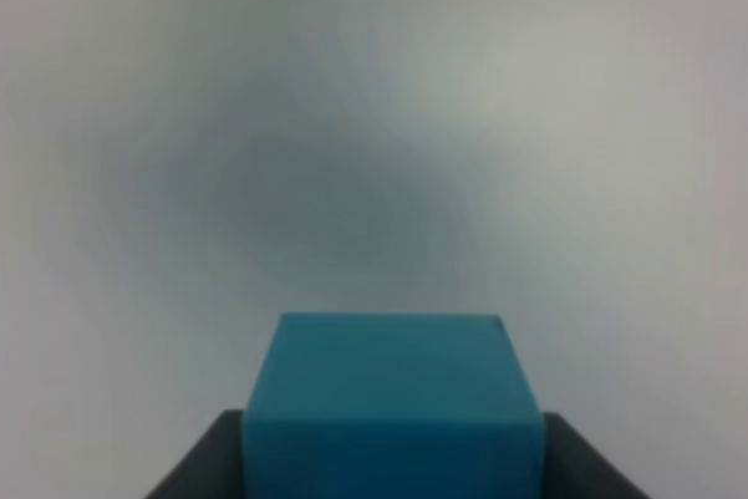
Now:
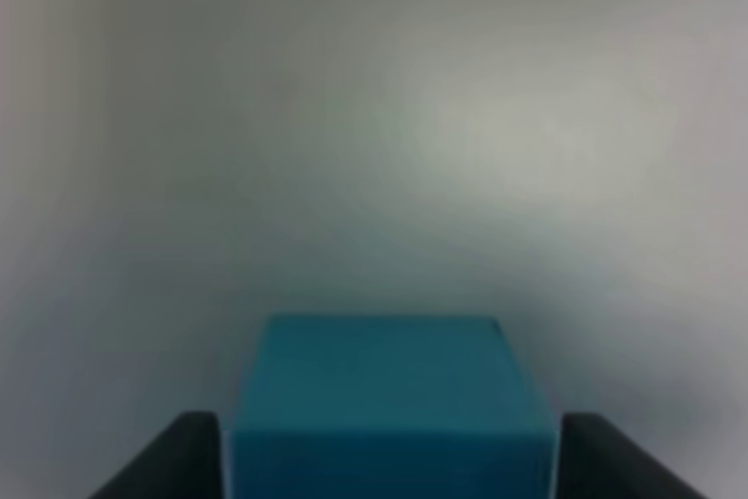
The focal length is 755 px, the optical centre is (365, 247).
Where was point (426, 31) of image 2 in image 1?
out of view
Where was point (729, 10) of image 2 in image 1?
out of view
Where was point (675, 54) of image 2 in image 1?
out of view
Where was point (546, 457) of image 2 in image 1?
on the gripper
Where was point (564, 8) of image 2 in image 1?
out of view
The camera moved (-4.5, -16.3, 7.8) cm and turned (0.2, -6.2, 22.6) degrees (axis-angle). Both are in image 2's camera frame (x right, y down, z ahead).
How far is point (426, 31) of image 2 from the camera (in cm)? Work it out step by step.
Same point in image 1: out of view, so can't triangulate
Depth ~ 12.9 cm
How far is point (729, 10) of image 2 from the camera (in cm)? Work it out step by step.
Same point in image 1: out of view, so can't triangulate
Depth ~ 12.7 cm
